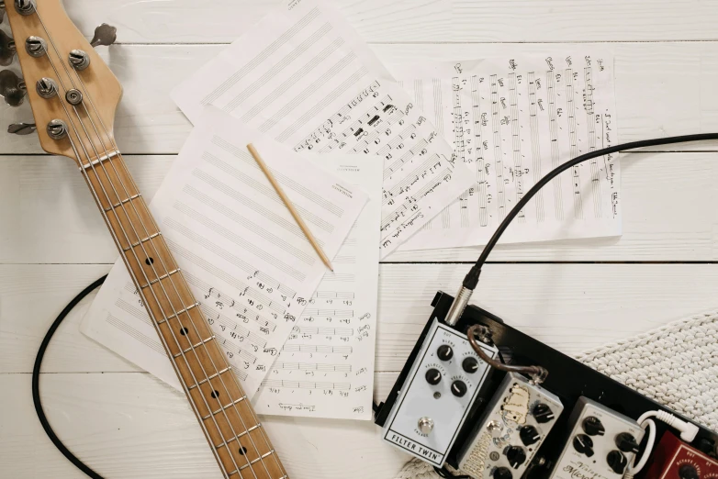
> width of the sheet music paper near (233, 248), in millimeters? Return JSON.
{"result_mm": 210}
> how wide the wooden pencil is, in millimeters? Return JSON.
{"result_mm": 8}
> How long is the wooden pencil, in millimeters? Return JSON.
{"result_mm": 170}
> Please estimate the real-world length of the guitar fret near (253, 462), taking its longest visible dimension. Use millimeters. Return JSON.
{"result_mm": 54}
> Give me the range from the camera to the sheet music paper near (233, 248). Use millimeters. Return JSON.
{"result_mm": 778}
